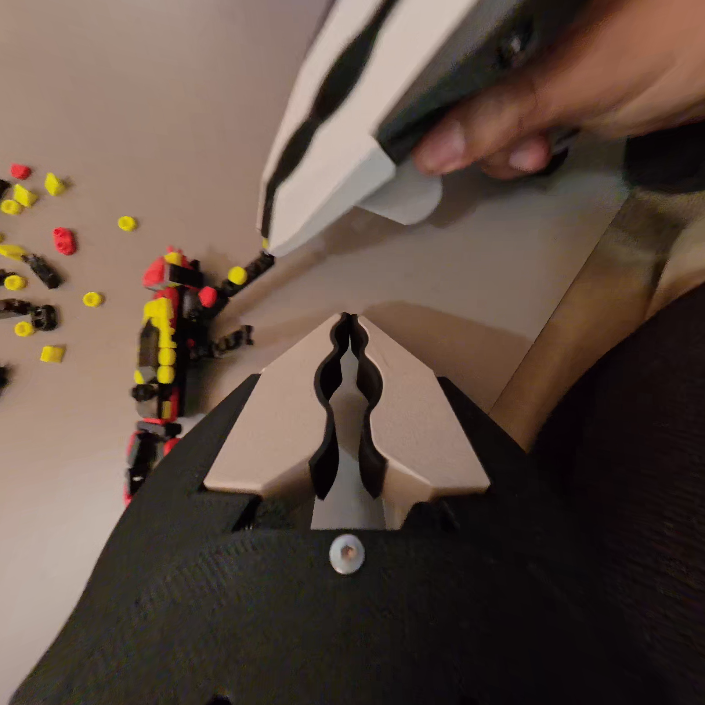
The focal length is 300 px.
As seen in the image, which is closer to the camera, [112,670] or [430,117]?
[112,670]

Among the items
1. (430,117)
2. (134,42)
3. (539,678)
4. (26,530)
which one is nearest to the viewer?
(539,678)

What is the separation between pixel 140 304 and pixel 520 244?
21.9cm

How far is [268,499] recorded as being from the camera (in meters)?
0.06

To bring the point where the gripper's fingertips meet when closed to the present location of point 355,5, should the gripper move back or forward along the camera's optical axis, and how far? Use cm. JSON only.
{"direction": "back", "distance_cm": 5.5}

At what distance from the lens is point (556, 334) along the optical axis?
0.17 m

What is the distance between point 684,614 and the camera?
8.9cm

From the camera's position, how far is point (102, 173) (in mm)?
173

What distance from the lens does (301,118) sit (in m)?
0.11

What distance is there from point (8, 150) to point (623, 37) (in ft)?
0.97

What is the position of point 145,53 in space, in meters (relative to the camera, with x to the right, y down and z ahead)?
(-0.128, -0.185, 0.183)

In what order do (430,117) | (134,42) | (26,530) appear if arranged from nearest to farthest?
(430,117)
(26,530)
(134,42)

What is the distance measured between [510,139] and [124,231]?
19.7cm

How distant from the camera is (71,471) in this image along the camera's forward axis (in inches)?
5.98

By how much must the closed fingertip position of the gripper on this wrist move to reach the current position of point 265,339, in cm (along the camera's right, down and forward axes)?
(-4.8, 0.7, 1.1)

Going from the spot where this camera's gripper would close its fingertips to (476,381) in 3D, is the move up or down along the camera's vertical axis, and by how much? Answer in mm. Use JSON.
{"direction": "down", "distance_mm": 30}

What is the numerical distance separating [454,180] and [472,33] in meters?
0.12

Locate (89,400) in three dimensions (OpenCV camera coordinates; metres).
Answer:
(-0.140, 0.026, 0.157)

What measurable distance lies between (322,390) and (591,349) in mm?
164

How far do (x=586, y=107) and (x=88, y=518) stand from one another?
10.75 inches

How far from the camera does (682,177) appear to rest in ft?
0.46

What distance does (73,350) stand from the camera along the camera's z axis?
16.0 centimetres

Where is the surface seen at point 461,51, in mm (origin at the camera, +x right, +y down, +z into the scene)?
(26, -71, 70)

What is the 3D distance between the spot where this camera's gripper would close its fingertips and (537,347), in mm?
107

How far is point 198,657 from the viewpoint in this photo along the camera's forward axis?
0.130ft

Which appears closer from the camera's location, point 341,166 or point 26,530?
point 341,166
